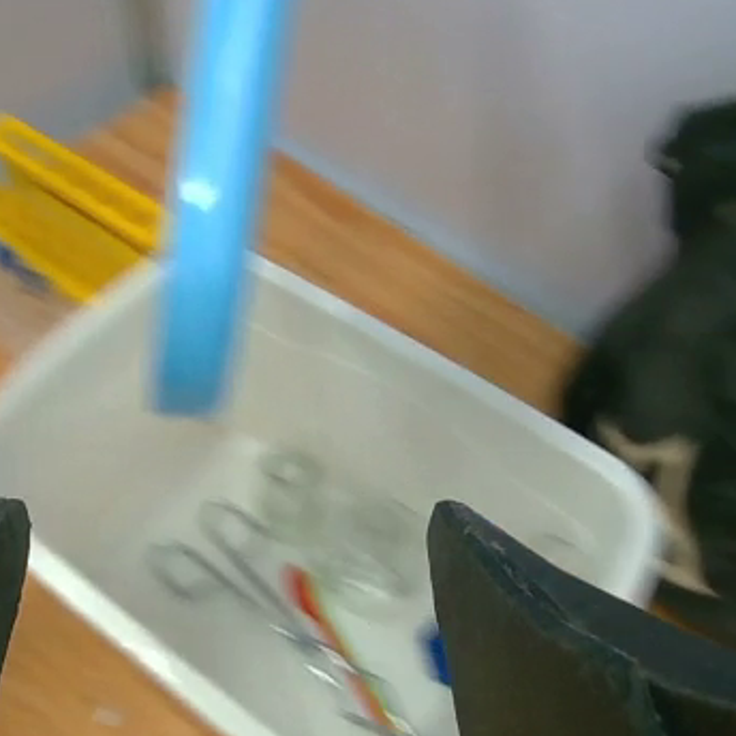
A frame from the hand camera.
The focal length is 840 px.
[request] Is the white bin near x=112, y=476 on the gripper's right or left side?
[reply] left
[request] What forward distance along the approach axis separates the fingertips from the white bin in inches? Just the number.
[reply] 9.9
